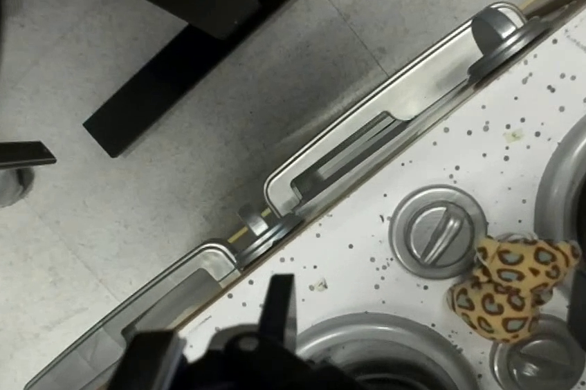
At which pixel can you see the plushie, and how far away, in m? Answer: (505,288), 0.255 meters
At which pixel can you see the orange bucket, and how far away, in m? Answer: The camera can't see the orange bucket from here.
